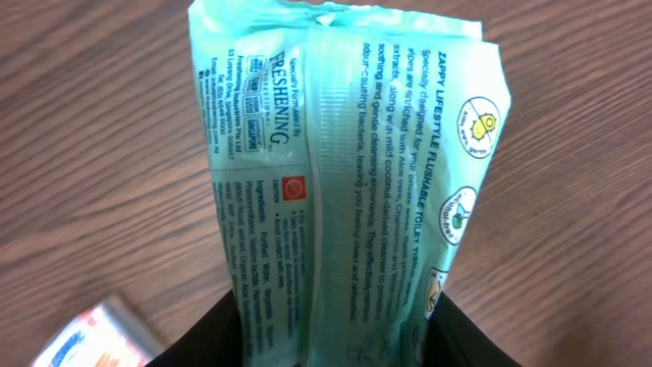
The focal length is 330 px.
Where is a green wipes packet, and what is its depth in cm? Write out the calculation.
Location: (354, 93)
Opposite edges: (213, 183), (481, 183)
Size in pixels = 481 − 213 = 268 px
Real size ≈ 5.4 cm
Depth = focal length × real size / size in pixels = 330 × 5.4 / 268 = 6.6 cm
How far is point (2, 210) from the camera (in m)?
0.212
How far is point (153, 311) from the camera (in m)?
0.226
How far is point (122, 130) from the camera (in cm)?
21.8
